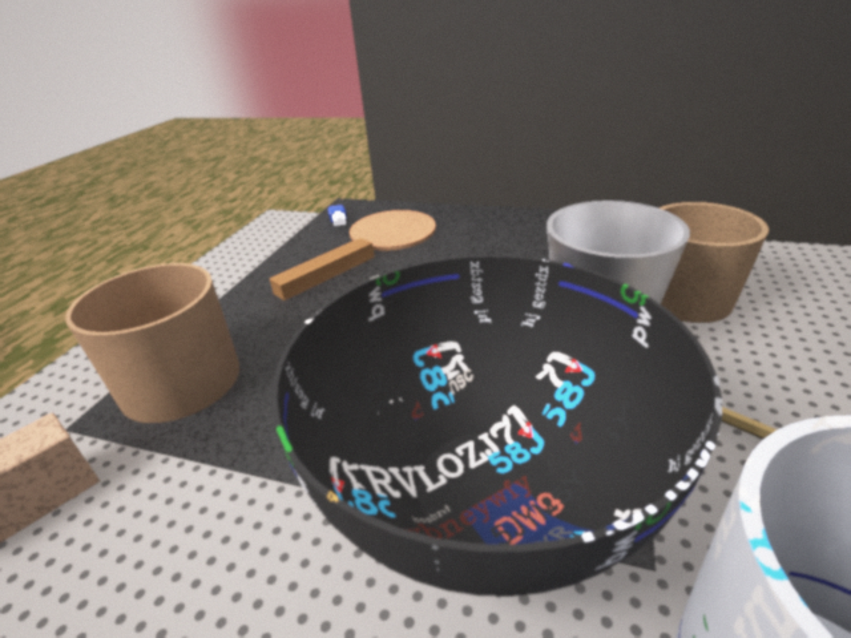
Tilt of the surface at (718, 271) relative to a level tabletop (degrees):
86 degrees
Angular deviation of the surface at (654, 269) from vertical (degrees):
8 degrees
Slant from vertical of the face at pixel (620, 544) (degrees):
4 degrees
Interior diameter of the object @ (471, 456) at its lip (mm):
160 mm
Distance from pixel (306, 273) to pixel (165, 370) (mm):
153 mm
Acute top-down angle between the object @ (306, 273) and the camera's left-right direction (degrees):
45 degrees
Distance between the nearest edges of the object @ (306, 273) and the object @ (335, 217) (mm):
65 mm
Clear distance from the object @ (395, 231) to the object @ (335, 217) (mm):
10 mm
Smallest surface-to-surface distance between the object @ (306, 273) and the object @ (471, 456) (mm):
161 mm
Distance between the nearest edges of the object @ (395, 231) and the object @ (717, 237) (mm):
197 mm
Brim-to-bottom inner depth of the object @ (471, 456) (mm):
82 mm
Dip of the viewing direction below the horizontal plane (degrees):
34 degrees
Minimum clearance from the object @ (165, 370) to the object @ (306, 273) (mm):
66 mm
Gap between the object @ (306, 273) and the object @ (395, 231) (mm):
7 mm
